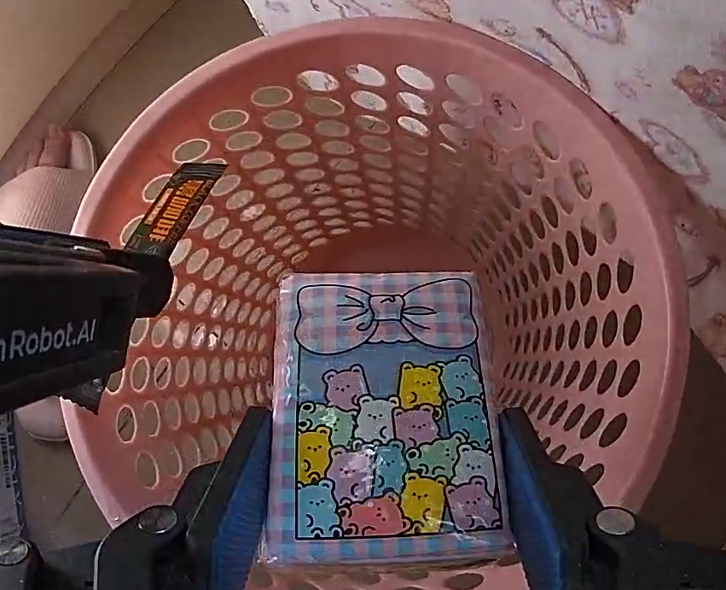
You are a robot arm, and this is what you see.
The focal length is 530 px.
> ok so pixel (4, 519) and pixel (390, 386), which one is further away from the camera in this shot
Pixel (4, 519).
> What is the depth value of the tissue pack located at (387, 418)?
That's 4.4 inches.
> Report the depth value at pixel (505, 57).
It's about 7.1 inches away.
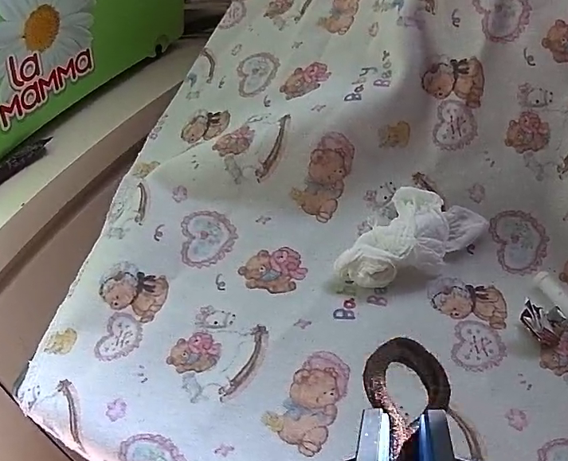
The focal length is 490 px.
> ok so pixel (409, 220) and pixel (121, 419), which one is further away from the camera in this shot
Pixel (409, 220).
> What is the depth value of pixel (549, 370)?
That's 7.4 inches.
> Report the depth value at pixel (456, 56).
It's about 9.9 inches away.
